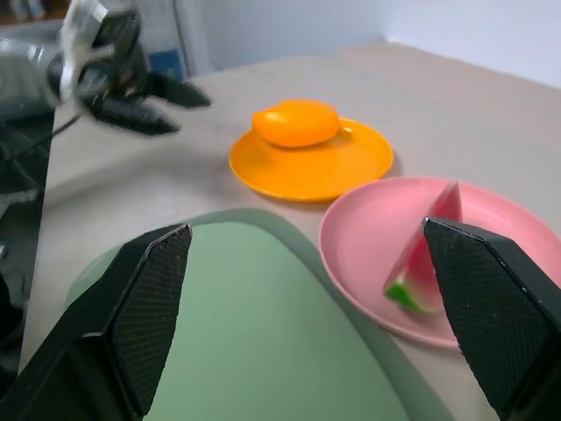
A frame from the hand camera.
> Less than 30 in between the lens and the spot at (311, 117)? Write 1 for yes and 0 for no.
1
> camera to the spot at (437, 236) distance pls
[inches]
I'd say 3.7 in.
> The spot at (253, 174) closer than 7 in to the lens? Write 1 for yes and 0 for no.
0
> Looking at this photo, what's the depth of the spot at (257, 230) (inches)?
I'd estimate 13.1 in.
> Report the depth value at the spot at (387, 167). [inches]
That's 15.1 in.
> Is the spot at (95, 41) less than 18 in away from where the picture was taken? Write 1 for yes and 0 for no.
1
